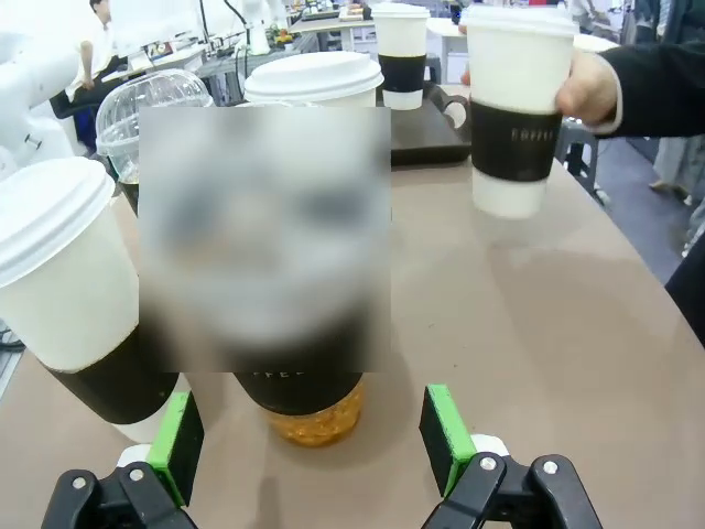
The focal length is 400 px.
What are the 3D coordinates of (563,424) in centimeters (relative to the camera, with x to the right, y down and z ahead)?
(12.3, 8.3, 19.2)

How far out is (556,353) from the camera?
0.230m

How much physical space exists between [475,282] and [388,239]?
106mm

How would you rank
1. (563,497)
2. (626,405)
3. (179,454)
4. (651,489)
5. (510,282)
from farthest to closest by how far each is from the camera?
(510,282) → (626,405) → (651,489) → (179,454) → (563,497)

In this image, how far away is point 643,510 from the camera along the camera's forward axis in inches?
5.31

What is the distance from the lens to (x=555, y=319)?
0.819 feet

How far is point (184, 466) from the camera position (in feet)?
0.353

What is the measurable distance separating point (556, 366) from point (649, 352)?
0.218 ft

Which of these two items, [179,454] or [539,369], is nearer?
[179,454]

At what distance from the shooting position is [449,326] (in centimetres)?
27.7

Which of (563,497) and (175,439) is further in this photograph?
(175,439)

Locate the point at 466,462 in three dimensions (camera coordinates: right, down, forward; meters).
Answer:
(0.033, 0.050, 0.098)

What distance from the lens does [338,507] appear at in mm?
197

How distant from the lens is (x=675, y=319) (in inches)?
8.25

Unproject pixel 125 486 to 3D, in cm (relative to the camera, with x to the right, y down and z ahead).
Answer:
(-5.6, 5.3, 8.1)

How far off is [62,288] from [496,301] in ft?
0.879

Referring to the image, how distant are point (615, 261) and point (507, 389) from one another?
0.486 ft

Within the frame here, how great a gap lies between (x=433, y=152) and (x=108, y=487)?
0.459 meters

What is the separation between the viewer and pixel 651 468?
5.89 inches

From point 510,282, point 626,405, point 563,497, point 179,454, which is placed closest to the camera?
point 563,497

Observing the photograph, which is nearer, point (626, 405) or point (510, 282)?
point (626, 405)

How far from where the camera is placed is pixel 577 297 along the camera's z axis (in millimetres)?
257

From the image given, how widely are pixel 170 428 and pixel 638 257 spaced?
334mm
